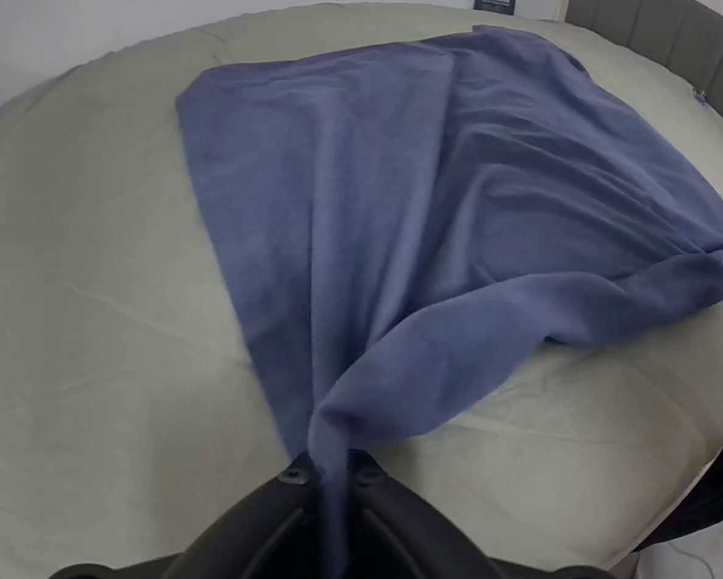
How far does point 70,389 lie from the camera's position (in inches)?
5.40

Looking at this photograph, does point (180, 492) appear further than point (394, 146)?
No

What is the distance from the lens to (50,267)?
184mm

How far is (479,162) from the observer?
9.52 inches

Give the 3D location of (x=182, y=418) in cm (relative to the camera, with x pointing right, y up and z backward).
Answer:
(-8.2, -5.9, -13.8)

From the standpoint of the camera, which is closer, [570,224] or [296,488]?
[296,488]

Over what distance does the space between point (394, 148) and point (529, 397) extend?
19.4 cm

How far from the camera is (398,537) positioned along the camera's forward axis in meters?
0.06

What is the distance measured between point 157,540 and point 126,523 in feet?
0.06

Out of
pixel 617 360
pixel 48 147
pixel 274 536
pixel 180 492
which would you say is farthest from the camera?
pixel 48 147

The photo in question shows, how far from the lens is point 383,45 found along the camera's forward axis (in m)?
0.39

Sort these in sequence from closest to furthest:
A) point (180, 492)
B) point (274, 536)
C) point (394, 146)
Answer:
point (274, 536) → point (180, 492) → point (394, 146)

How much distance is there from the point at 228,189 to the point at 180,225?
0.143ft

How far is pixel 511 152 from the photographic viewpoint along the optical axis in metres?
0.25

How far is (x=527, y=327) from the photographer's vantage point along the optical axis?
15.6 cm

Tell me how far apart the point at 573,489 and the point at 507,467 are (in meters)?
0.04

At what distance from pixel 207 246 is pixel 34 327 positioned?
0.14 m

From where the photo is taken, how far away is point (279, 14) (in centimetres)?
64.1

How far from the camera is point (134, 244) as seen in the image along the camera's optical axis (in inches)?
7.71

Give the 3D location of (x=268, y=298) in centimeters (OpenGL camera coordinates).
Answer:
(-4.9, -0.4, -17.8)

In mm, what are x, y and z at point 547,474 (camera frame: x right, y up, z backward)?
(87, -83, -129)

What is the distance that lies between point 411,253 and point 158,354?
0.477ft
